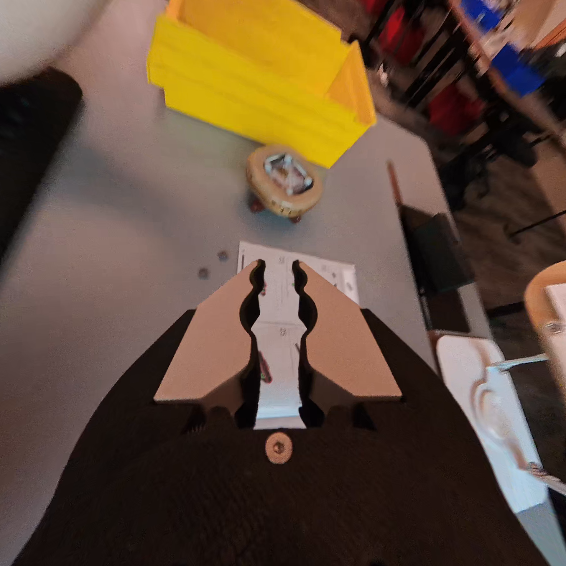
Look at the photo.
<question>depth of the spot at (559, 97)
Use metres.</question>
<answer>2.003 m</answer>
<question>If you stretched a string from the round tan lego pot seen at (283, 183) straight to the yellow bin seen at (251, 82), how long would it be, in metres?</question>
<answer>0.126 m</answer>
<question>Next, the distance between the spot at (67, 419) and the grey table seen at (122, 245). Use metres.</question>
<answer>0.153 m</answer>
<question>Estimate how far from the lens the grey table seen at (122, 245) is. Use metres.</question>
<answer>0.238 m</answer>
